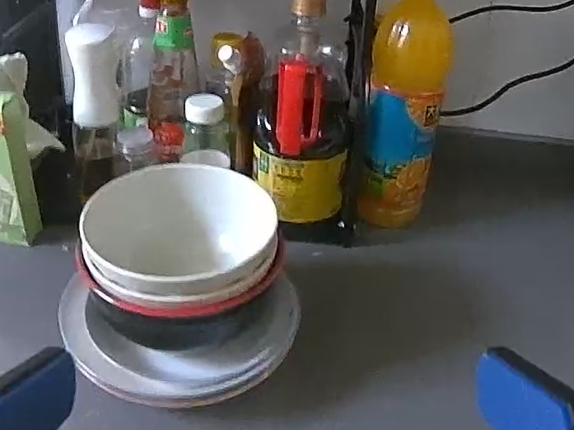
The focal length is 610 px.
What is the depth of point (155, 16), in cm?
65.9
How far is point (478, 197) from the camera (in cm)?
76.8
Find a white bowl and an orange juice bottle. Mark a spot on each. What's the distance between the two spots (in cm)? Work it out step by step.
White bowl: pixel (174, 228), depth ≈ 52.7 cm
Orange juice bottle: pixel (412, 46), depth ≈ 58.0 cm
Difference in the image plane ≈ 28.4 cm
Depth difference = 58.0 − 52.7 = 5.3 cm
Straight-line distance = √(difference in the image plane² + depth difference²) = √(28.4² + 5.3²) = 28.9 cm
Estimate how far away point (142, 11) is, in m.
0.660
